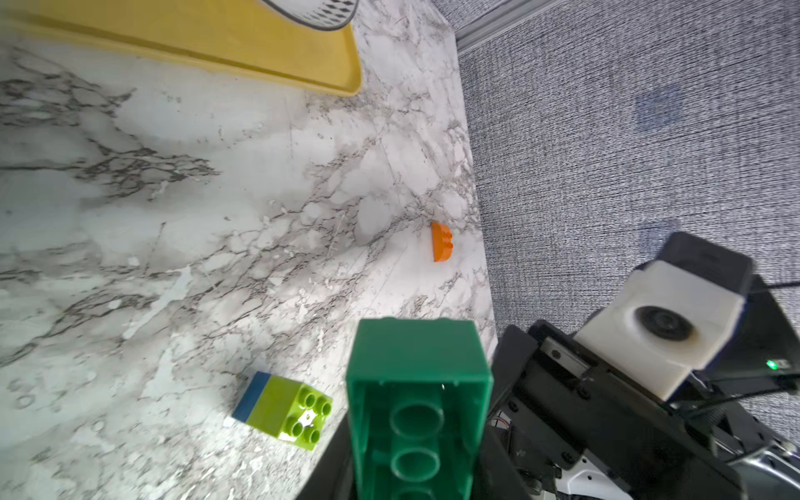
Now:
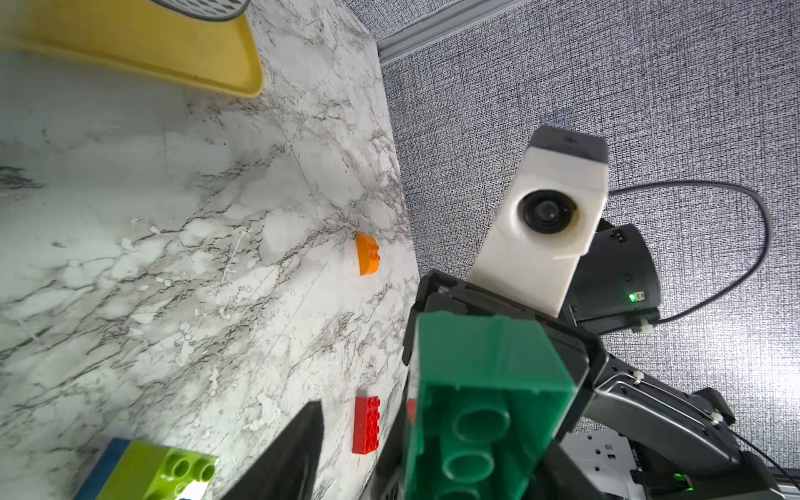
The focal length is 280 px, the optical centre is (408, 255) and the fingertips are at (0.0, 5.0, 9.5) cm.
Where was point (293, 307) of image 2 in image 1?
[378, 285]
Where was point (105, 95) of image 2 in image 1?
[254, 100]
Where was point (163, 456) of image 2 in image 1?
[297, 388]
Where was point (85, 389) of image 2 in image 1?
[241, 330]
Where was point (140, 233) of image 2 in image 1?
[275, 212]
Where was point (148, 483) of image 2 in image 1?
[288, 407]
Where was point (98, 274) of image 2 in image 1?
[249, 243]
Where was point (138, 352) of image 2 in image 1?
[272, 308]
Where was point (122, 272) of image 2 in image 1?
[263, 242]
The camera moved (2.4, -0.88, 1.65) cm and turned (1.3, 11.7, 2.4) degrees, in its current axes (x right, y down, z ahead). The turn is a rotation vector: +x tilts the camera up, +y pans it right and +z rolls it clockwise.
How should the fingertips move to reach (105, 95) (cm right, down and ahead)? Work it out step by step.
In image 1: (254, 100)
Lens distortion: small
With the camera's turn undone = (254, 100) rotated by (-1.3, -11.7, -2.4) degrees = (164, 94)
Parallax in x = 164 - 105 = 59 px
Pixels from centre = 164 - 408 = -244 px
Depth = (focal length * move right - pixels from centre * move ahead) / parallax = (280 * 2.4 - (-244) * 1.65) / 59 = (672 - (-402.6)) / 59 = 1074.6 / 59 = 18.2 cm
Right of the camera: about -19.8 cm
Down from the camera: about -9.7 cm
From the fingertips = (right, down, depth) - fingertips = (-19.8, -9.7, 18.2) - (0.0, 5.0, 9.5) = (-19.8, -14.7, 8.7) cm
Would the fingertips close on that exact spot? no
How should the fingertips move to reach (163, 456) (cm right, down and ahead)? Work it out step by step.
In image 1: (297, 388)
Lens distortion: small
With the camera's turn undone = (297, 388) rotated by (-1.3, -11.7, -2.4) degrees = (229, 418)
Parallax in x = 229 - 163 = 66 px
Pixels from centre = 229 - 408 = -179 px
Depth = (focal length * move right - pixels from centre * move ahead) / parallax = (280 * 2.4 - (-179) * 1.65) / 66 = (672 - (-295.35)) / 66 = 967.35 / 66 = 14.7 cm
Right of the camera: about -13.0 cm
Down from the camera: about 9.9 cm
From the fingertips = (right, down, depth) - fingertips = (-13.0, 9.9, 14.7) - (0.0, 5.0, 9.5) = (-13.0, 4.9, 5.2) cm
Would the fingertips close on that exact spot? no
